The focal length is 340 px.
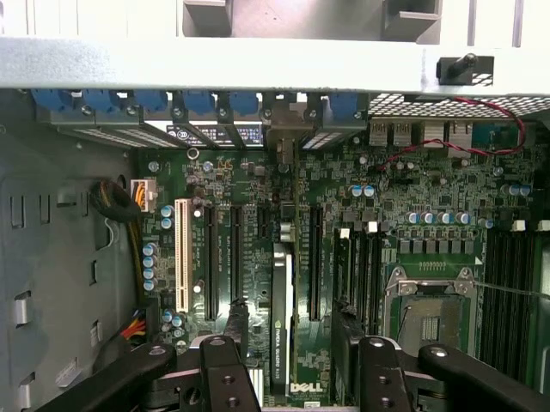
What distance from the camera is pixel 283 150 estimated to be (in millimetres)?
199

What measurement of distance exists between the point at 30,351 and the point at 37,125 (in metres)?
0.103

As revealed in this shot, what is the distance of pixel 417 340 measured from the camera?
273 millimetres

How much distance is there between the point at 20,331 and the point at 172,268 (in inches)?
4.89

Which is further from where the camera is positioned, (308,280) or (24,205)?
(308,280)

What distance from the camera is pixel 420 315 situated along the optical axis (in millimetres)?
272

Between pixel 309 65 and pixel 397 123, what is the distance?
15.3 cm

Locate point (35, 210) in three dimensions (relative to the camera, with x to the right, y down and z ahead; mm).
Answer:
(-110, 0, 154)

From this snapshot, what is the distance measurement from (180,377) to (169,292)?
0.607ft

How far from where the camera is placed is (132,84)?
110 mm

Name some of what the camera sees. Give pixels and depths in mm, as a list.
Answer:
- empty CPU socket (429,318): 272 mm
- gpu (282,330): 203 mm
- green motherboard (412,188): 266 mm

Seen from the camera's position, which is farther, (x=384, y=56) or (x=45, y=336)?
(x=45, y=336)

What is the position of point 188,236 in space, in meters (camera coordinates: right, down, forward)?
(-0.065, 0.020, 0.256)

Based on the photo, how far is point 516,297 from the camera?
0.893 ft

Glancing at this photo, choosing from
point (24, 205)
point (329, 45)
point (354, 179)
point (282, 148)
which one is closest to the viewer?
point (329, 45)

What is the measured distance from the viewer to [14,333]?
141mm

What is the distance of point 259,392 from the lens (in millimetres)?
270

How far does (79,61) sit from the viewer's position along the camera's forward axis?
10.9cm
